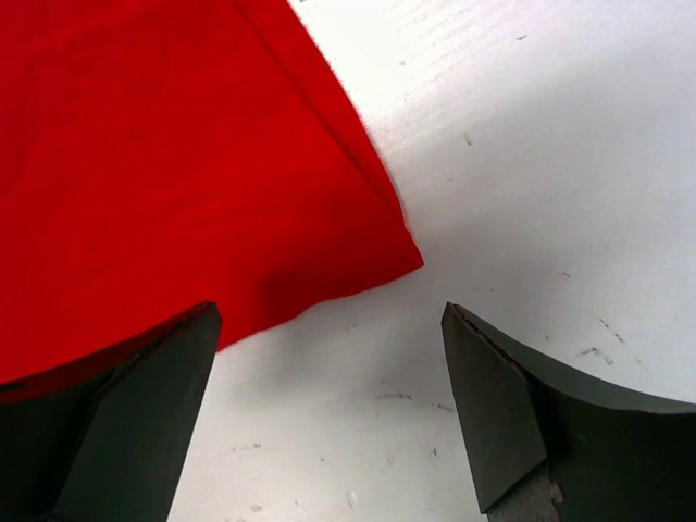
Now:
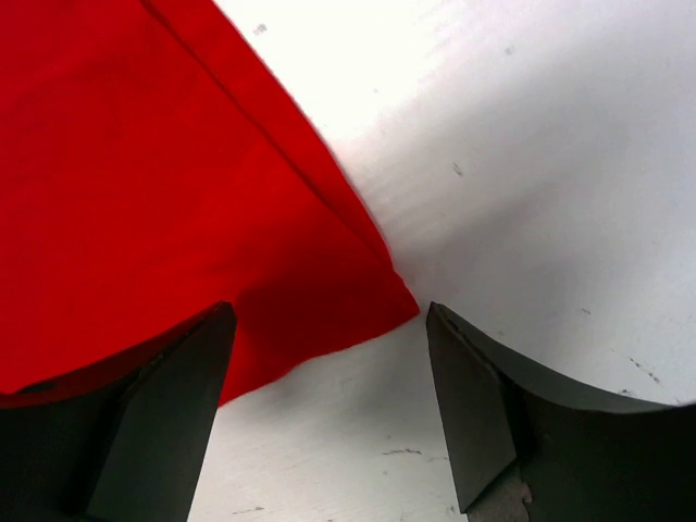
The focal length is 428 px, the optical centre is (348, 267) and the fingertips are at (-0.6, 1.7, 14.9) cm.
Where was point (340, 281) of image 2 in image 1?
[355, 231]
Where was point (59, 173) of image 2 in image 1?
[105, 114]
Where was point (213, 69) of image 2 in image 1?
[260, 30]
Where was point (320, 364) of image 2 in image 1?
[327, 308]
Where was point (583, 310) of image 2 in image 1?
[565, 274]
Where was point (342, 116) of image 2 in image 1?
[370, 82]
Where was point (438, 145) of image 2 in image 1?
[453, 115]
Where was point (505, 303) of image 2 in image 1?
[498, 262]
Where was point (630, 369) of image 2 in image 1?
[600, 329]
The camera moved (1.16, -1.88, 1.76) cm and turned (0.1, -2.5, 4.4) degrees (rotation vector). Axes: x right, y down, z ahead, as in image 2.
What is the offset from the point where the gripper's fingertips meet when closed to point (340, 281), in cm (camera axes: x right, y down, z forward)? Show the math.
In image 1: (355, 231)
Lens distortion: small
Corrected for the turn = (355, 231) rotated by (-0.1, 2.5, -4.4) degrees = (371, 231)
Parallax in y = 231 - 281 = -50 px
Pixels from centre = 231 - 267 = -36 px
Depth = (focal length * move down - pixels from centre * move ahead) / parallax = (428 * (-1.88) - (-36) * 1.76) / (-50) = (-804.64 - (-63.36)) / (-50) = -741.28 / (-50) = 14.8 cm
Right of the camera = (x - centre x) * depth / focal length = (340 - 348) * 14.8 / 428 = -0.3 cm
Down from the camera = (y - centre y) * depth / focal length = (281 - 267) * 14.8 / 428 = 0.5 cm
Offset = (right, down, depth) - fingertips = (-0.3, 0.5, 14.8) - (-0.6, 1.7, 14.9) = (0.3, -1.2, -0.1) cm
Is that point where the fingertips would close? maybe
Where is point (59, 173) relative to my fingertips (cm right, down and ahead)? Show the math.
In image 1: (105, 114)
Lens distortion: small
Corrected for the turn = (105, 114) rotated by (-0.1, 2.5, -4.4) degrees = (119, 136)
Parallax in x = 119 - 59 = 60 px
Pixels from centre = 119 - 348 = -229 px
Depth = (focal length * move right - pixels from centre * move ahead) / parallax = (428 * 1.16 - (-229) * 1.76) / 60 = (496.48 - (-403.04)) / 60 = 899.52 / 60 = 15.0 cm
Right of the camera ≈ -10.3 cm
Down from the camera ≈ -3.4 cm
Offset = (right, down, depth) - fingertips = (-10.3, -3.4, 15.0) - (-0.6, 1.7, 14.9) = (-9.7, -5.1, 0.1) cm
Is that point where the fingertips would close? no
